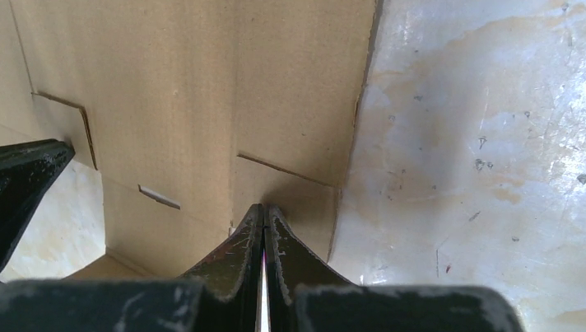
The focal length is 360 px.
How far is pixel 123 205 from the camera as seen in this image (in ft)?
0.654

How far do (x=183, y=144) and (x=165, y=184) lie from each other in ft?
0.095

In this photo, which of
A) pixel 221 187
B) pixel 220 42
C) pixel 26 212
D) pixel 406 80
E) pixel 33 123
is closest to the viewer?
pixel 406 80

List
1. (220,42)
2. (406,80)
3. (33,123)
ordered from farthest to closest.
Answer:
(33,123), (220,42), (406,80)

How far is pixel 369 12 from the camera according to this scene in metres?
0.107

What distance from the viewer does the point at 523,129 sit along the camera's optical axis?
10.1 cm

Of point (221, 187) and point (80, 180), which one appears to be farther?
point (80, 180)

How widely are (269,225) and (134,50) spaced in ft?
0.325

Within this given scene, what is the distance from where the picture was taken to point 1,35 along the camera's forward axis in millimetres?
191

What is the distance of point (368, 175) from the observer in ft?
0.418

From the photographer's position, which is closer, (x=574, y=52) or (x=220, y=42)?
(x=574, y=52)

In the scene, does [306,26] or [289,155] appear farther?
[289,155]

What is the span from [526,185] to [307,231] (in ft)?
0.254

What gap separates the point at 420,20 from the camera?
4.00 inches

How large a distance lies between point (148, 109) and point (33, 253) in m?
0.228

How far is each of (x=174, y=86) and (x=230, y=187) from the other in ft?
0.162

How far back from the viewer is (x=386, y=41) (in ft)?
0.354

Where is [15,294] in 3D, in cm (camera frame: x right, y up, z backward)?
(-2.6, -1.2, -3.2)

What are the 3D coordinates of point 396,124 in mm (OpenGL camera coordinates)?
(33, 13, -116)

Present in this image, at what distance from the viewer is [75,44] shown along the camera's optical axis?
0.167 meters

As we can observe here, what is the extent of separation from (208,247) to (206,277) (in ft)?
0.353

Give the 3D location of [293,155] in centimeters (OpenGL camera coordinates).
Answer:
(0.0, 0.4, -13.6)

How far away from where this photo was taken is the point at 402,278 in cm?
13.8
